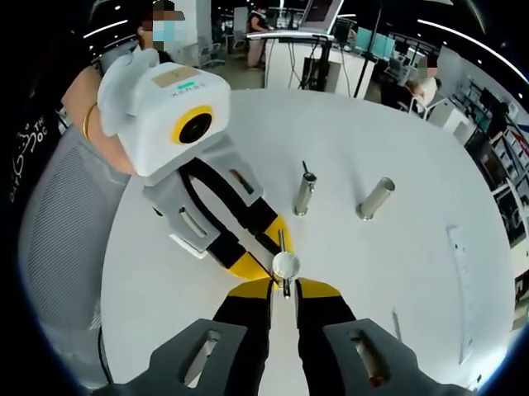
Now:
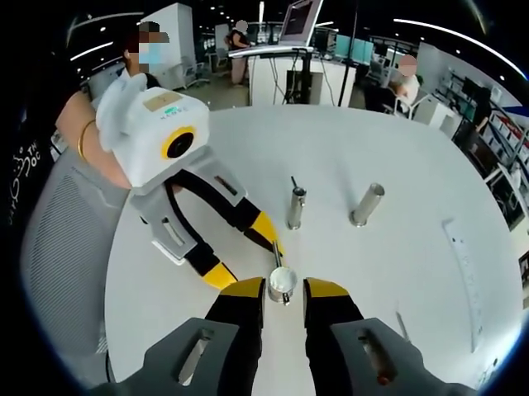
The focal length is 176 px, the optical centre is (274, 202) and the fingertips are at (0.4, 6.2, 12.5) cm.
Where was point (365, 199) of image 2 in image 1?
[374, 192]
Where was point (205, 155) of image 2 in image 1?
[223, 143]
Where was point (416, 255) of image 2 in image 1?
[417, 257]
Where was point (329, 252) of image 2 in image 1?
[333, 242]
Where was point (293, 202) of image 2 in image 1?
[302, 187]
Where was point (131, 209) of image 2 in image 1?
[142, 199]
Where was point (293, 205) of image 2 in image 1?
[301, 191]
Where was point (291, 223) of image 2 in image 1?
[298, 209]
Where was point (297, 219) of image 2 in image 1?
[304, 205]
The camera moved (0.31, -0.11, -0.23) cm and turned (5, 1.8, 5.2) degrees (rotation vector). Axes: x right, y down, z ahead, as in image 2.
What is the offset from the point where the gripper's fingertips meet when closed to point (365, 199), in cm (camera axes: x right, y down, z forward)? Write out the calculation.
In image 1: (374, 192)
Lens distortion: too large to triangulate
Depth by eye ≈ 18.4 cm
Right of the camera ≈ 10.4 cm
Down from the camera ≈ -0.3 cm
Offset = (right, down, depth) − fingertips = (10.4, -0.3, 18.4) − (0.4, 6.2, 12.5) = (10.0, -6.5, 5.9) cm
Between the fingers? no
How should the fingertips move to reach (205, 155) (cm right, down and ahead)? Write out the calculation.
In image 1: (223, 143)
Lens distortion: small
With the camera's turn undone = (223, 143) rotated by (-5, -1.8, -5.2) degrees = (214, 164)
Disparity in x = 214 − 205 = 9 px, too small to triangulate
Depth by eye ≈ 15.3 cm
Right of the camera ≈ -6.6 cm
Down from the camera ≈ -4.4 cm
Offset = (right, down, depth) − fingertips = (-6.6, -4.4, 15.3) − (0.4, 6.2, 12.5) = (-7.0, -10.6, 2.8) cm
Between the fingers? no
